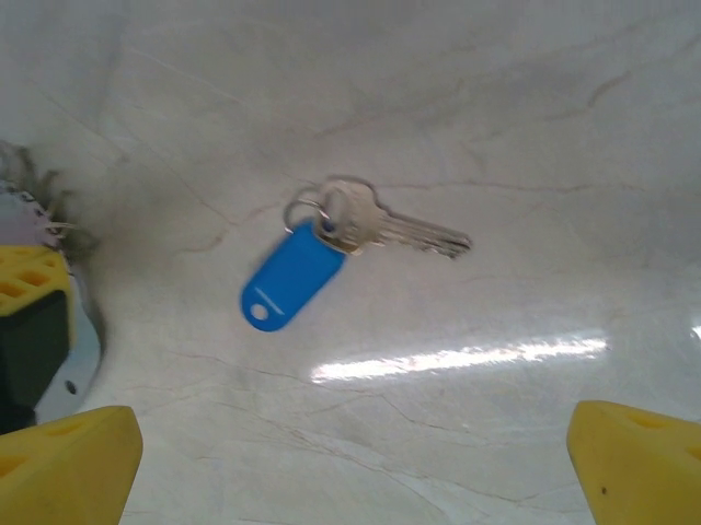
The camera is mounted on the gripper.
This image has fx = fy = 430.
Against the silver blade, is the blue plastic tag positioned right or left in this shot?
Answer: Left.
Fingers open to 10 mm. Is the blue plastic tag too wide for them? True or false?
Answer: True.
